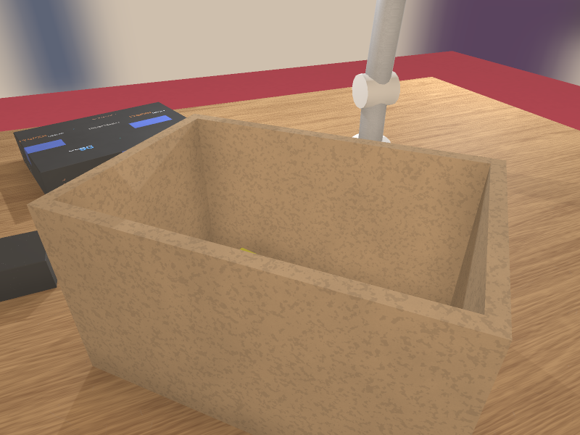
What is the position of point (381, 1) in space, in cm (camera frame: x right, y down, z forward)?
(12.9, -30.3, 58.2)

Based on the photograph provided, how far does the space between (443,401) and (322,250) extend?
0.786ft

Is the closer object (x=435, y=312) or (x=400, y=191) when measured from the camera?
(x=435, y=312)

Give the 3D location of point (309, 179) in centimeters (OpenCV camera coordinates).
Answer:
(2.0, -3.7, 40.6)

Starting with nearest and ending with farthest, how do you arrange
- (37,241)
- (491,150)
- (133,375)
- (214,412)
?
(214,412)
(133,375)
(37,241)
(491,150)

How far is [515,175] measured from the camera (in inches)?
26.83

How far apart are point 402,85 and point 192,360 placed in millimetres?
1025

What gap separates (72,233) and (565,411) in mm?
400

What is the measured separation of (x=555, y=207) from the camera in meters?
0.597

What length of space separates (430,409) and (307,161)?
9.50 inches

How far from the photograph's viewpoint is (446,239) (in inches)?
14.97

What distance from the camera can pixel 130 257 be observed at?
0.264 metres

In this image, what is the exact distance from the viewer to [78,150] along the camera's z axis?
0.636 metres

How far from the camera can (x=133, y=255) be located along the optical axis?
0.262m

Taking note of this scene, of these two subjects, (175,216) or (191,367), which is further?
(175,216)

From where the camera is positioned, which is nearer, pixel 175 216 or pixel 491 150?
pixel 175 216

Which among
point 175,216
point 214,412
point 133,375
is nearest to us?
point 214,412

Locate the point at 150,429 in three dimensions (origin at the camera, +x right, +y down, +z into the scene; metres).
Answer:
(-0.109, 0.166, 0.323)

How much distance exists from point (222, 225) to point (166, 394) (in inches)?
7.86

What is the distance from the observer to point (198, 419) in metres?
0.330

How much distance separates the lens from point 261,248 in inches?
18.90

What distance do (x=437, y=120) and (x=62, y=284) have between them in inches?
31.86

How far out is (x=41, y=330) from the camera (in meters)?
0.408
